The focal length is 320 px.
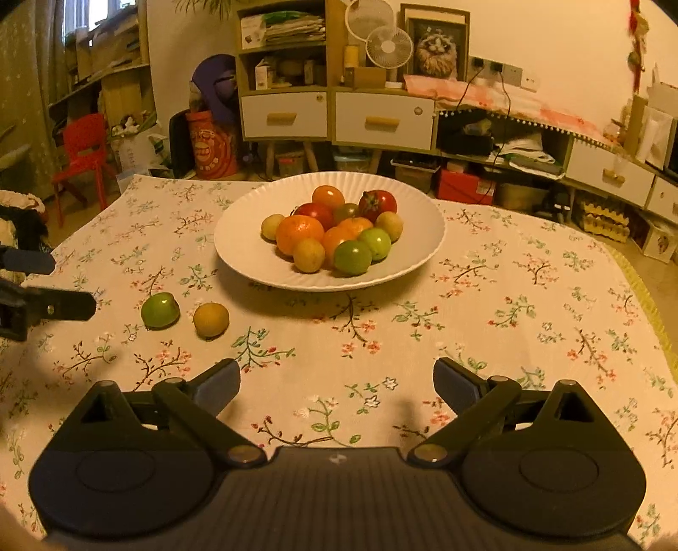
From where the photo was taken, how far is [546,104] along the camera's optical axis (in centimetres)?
86.7

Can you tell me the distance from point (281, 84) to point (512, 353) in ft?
4.22

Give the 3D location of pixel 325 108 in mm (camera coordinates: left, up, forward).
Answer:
(41, 677, 1051)

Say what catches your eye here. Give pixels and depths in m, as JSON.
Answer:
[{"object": "green fruit", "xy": [160, 310], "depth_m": 0.227}, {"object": "yellow-brown fruit", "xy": [211, 320], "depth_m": 0.220}, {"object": "white plate", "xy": [237, 250], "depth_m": 0.263}]

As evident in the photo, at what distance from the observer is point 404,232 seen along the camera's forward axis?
292 mm

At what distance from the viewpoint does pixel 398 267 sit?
0.764 feet

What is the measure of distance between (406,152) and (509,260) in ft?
3.22

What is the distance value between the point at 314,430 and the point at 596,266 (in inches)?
14.15

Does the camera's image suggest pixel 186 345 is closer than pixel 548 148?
Yes

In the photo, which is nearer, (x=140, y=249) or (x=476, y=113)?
(x=140, y=249)

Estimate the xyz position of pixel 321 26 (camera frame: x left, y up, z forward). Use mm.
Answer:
(55, 941, 841)

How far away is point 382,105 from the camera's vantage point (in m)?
0.99

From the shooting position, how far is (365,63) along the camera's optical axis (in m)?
1.06

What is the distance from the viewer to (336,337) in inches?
8.83

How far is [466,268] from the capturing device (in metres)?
0.28

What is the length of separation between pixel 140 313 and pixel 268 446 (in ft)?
0.58

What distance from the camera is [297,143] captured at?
3.969ft

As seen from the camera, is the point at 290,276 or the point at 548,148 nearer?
the point at 290,276
